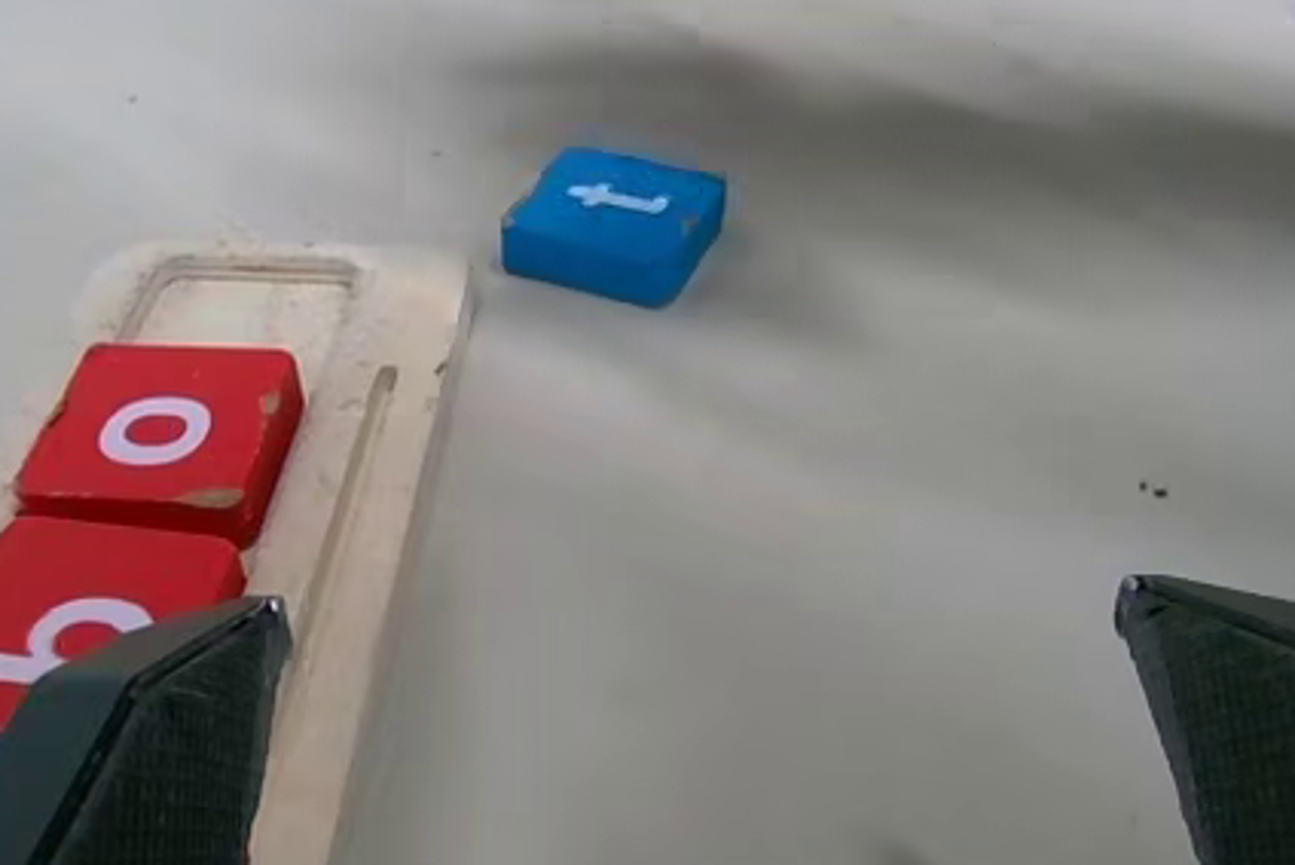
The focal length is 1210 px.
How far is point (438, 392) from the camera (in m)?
0.181
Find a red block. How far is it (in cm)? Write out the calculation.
Pixel: (163, 438)
Edges: (54, 417), (289, 451)
Apparent size = √((289 − 54)² + (451 − 417)²) = 237 px
Actual size ≈ 3.3 cm
Depth = focal length × actual size ÷ apparent size = 1210 × 3.3 ÷ 237 = 16.8 cm
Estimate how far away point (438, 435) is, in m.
0.175
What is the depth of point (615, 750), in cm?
14.0
